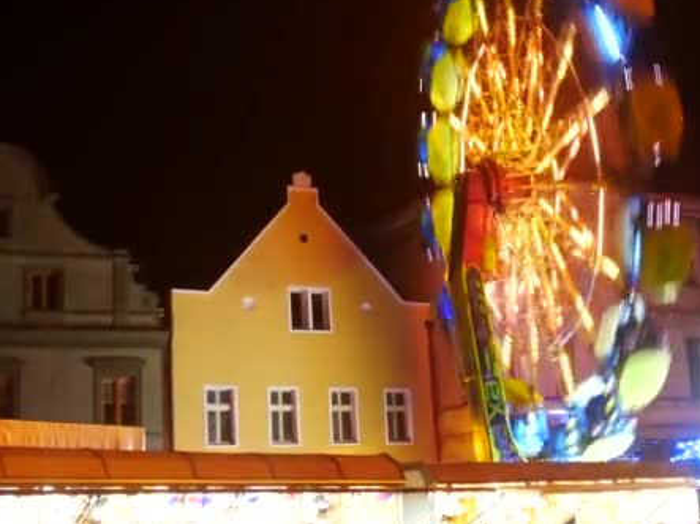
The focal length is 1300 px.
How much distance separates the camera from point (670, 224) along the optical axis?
2470 centimetres

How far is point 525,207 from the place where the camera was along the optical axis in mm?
26549

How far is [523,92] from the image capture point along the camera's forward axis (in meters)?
26.6

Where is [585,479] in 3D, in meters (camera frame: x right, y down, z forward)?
(3.83, 3.54, 21.07)

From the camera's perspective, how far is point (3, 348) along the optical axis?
27.1m

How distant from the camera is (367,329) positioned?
102ft

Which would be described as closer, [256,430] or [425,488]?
[425,488]

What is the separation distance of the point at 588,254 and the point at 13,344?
12.2 meters

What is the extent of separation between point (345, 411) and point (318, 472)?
13.1 meters

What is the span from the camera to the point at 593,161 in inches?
1059

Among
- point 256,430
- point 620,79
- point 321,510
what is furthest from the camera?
point 256,430

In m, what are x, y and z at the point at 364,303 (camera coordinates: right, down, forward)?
(0.34, 1.01, 31.30)

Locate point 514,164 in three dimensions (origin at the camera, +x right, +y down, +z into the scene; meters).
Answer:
(3.33, -1.97, 26.21)

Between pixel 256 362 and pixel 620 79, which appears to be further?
pixel 256 362

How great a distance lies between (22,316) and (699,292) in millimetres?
18012

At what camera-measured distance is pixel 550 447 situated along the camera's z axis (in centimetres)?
2472

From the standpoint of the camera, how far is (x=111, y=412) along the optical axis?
91.7 feet

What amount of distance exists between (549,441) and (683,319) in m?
11.3

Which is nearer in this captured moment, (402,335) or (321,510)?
(321,510)

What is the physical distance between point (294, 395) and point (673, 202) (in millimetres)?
9905

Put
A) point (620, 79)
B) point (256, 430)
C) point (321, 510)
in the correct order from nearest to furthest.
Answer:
point (321, 510)
point (620, 79)
point (256, 430)

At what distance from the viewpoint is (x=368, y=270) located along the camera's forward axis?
3154cm

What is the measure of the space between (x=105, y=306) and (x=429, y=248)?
23.6ft
